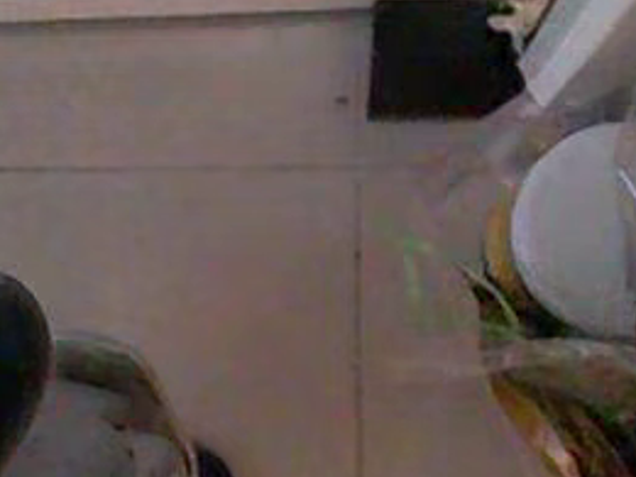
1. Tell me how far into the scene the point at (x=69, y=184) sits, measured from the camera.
56.3 cm.
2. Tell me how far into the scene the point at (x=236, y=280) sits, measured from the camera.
55.7 cm.
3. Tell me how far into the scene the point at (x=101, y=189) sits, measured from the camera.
56.2 cm.
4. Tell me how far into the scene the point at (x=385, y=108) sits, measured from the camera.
54.1 cm.
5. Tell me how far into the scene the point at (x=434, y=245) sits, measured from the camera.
54.8 cm.
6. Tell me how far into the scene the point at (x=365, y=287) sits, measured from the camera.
55.2 cm.
